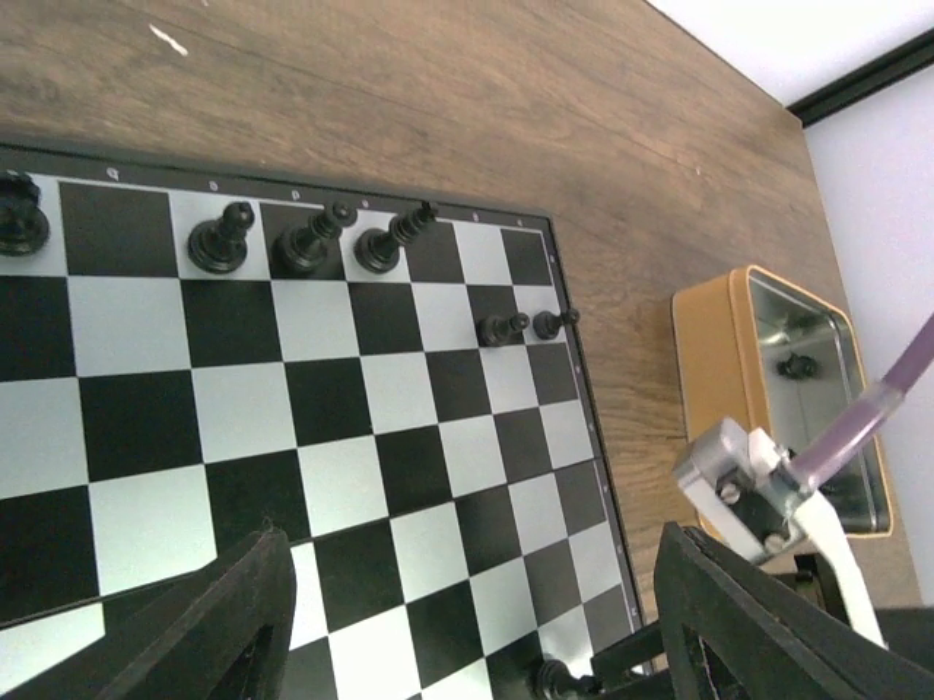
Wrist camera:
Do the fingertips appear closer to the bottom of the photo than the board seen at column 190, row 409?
Yes
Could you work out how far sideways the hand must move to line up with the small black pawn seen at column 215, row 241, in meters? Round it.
Left: 0.09 meters
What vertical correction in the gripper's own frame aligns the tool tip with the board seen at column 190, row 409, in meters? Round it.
Down: 0.02 meters
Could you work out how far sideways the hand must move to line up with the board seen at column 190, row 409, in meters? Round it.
Left: 0.09 meters
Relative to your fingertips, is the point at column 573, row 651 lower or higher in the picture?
Lower
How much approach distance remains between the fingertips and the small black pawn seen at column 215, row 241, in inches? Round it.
Approx. 5 inches
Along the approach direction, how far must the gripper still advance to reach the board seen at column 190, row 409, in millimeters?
Approx. 89 millimeters
